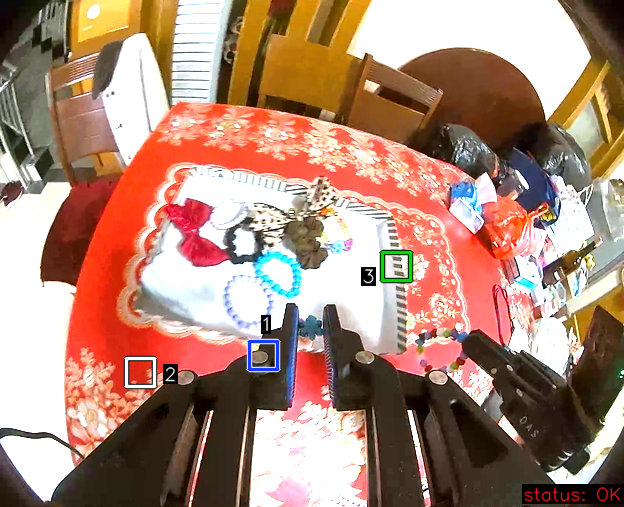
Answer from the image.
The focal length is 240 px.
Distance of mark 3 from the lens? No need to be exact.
13 inches
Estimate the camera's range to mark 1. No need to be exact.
3 inches
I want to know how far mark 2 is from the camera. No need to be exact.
8 inches
